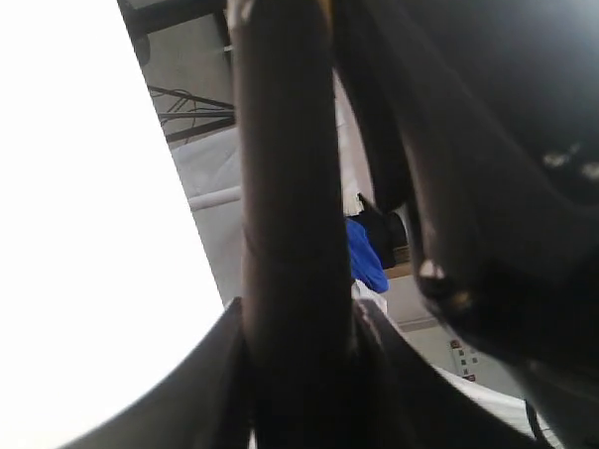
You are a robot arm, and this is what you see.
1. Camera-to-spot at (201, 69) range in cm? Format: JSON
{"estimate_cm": 281.6}
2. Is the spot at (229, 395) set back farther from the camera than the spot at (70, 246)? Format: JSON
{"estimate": false}
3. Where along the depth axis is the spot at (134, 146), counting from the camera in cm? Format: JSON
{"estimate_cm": 55.4}
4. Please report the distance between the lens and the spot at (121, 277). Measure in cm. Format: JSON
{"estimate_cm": 46.9}
